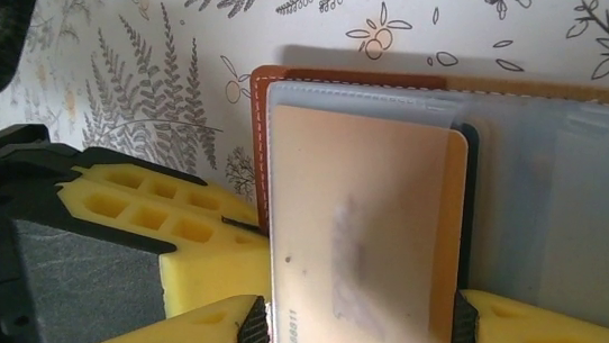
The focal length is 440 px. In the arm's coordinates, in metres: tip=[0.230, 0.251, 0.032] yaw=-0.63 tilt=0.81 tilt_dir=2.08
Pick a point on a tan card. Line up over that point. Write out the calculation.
Tan card: pixel (361, 247)
Going straight down, the gripper lands at: (382, 299)
Offset right in the image ≈ -0.005 m
Offset up in the image ≈ 0.011 m
Image right, in the arm's axes = (cos(yaw), sin(yaw)) = (cos(-0.63), sin(-0.63)) = (0.808, -0.589)
Image up, in the arm's axes = (-sin(yaw), cos(yaw)) = (0.589, 0.808)
Move = offset right · image right + offset up · image up = -0.005 · (0.808, -0.589) + 0.011 · (0.589, 0.808) = (0.002, 0.012) m
Target = tip + move = (0.230, 0.251) + (0.002, 0.012) = (0.232, 0.263) m
Length of the move = √(0.002² + 0.012²) = 0.012 m
Lined up to begin with (within 0.02 m)? 0.012 < 0.02, so yes
